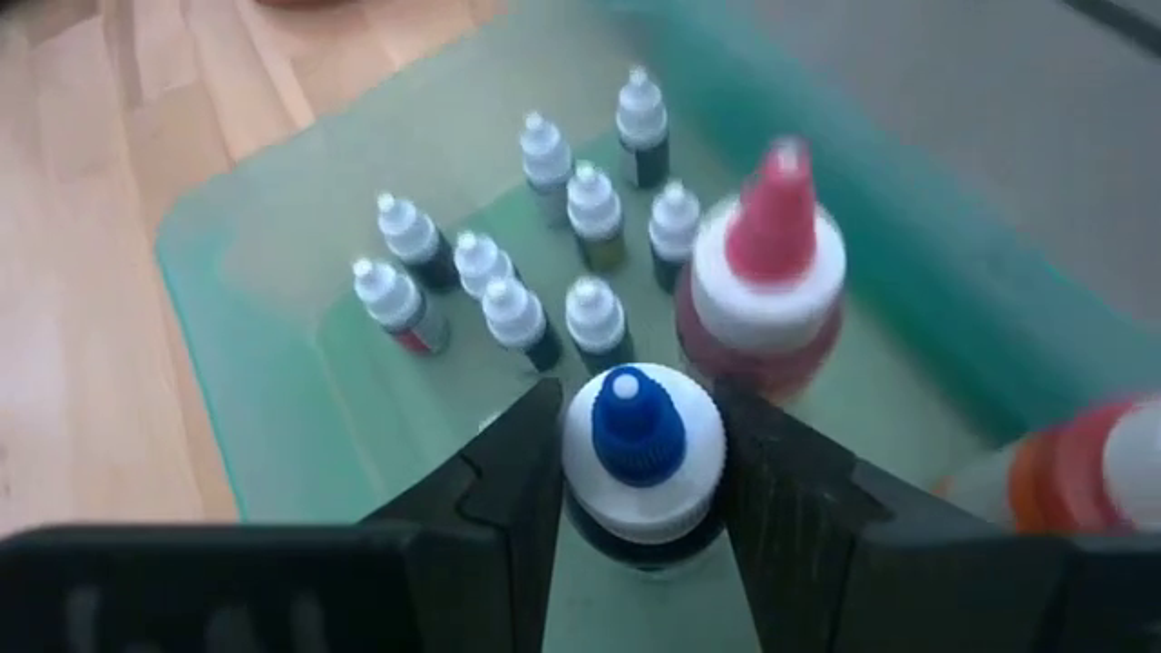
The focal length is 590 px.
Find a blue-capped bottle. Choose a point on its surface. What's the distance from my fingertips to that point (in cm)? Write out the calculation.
Where the fingertips would meet: pixel (634, 426), depth: about 10.9 cm
Blue-capped bottle: pixel (634, 452), depth: about 8.2 cm
Ahead = object depth - fingertip depth = 8.2 - 10.9 = -2.7 cm
Right of the fingertips: about -0.3 cm
Down from the fingertips: about -0.1 cm
Straight-line distance = sqrt(ahead^2 + right^2 + down^2) = sqrt((-2.7)^2 + (-0.3)^2 + (-0.1)^2) = 2.7 cm
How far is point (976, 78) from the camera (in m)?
0.229
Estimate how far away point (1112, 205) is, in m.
0.198
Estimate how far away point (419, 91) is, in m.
0.200
